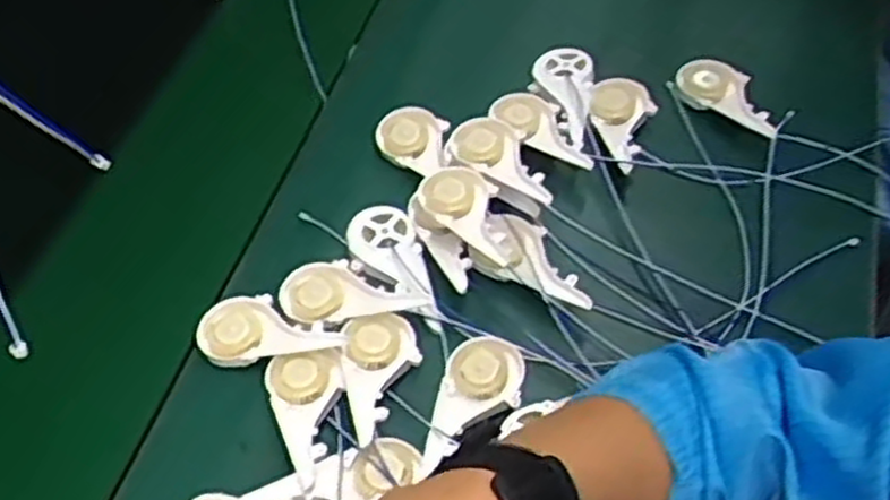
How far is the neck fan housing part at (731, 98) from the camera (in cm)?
62.5
